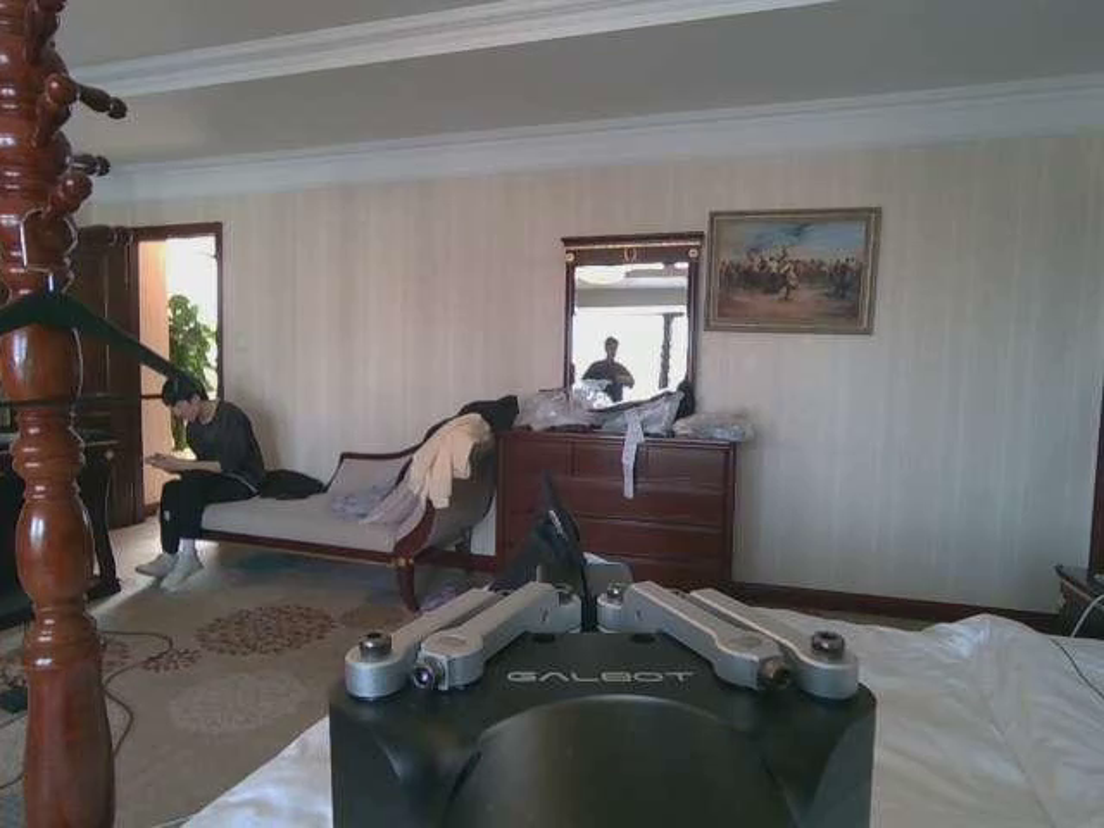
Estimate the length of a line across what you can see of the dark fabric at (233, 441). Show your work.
Actual size ≈ 40.8 cm
Edge pixels: (196, 420), (260, 457)
Size in pixels = √((260 - 196)² + (457 - 420)²) = 74 px
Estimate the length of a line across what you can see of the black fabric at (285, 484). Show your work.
Actual size ≈ 35.6 cm
Edge pixels: (263, 484), (323, 484)
Size in pixels = 323 - 263 = 60 px
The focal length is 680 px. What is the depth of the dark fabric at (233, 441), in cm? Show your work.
Depth = focal length · actual size / size in pixels = 680 · 40.8 / 74 = 374.9 cm
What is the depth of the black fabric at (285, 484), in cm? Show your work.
Depth = focal length · actual size / size in pixels = 680 · 35.6 / 60 = 403.5 cm
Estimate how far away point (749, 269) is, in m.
3.46
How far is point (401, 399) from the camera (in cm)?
414.1
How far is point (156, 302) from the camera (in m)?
5.08
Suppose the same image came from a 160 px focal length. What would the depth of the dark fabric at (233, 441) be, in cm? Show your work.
Depth = focal length · actual size / size in pixels = 160 · 40.8 / 74 = 88.2 cm
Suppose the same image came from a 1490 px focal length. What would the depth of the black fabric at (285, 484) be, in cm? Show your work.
Depth = focal length · actual size / size in pixels = 1490 · 35.6 / 60 = 884.1 cm
